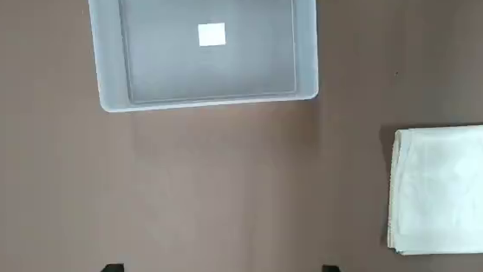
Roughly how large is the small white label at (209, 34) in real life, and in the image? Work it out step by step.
Actual size ≈ 4.5 cm
Edge pixels: (199, 35), (225, 33)
Apparent size = √((225 - 199)² + (35 - 33)²) = 26 px
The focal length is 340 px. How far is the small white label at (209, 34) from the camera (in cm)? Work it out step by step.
Distance from the camera = focal length · actual size / apparent size = 340 · 4.5 / 26 = 58.8 cm
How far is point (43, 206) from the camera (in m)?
0.614
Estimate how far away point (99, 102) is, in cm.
58.9
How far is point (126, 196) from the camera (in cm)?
61.4
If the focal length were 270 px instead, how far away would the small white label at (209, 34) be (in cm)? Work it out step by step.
Distance from the camera = focal length · actual size / apparent size = 270 · 4.5 / 26 = 46.7 cm
